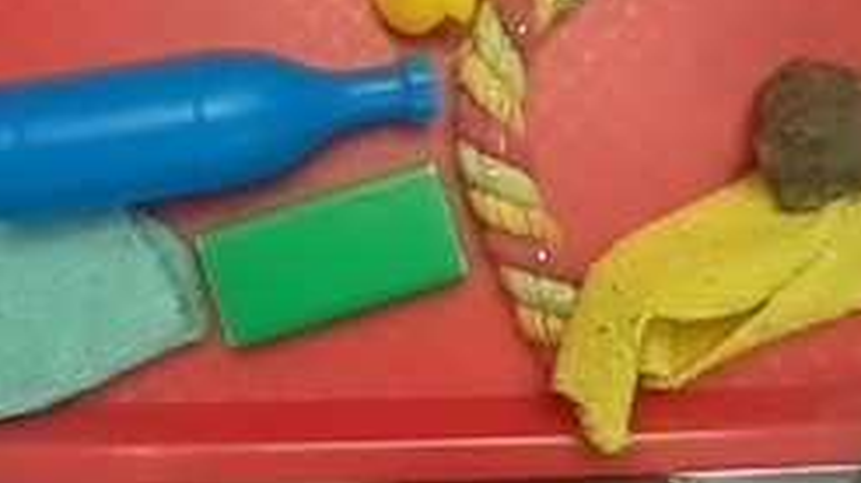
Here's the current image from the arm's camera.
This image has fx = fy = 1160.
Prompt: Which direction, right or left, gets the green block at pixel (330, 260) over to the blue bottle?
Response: Left

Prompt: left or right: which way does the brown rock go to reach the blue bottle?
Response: Left

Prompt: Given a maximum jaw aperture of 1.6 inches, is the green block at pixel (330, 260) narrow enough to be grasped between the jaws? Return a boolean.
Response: True

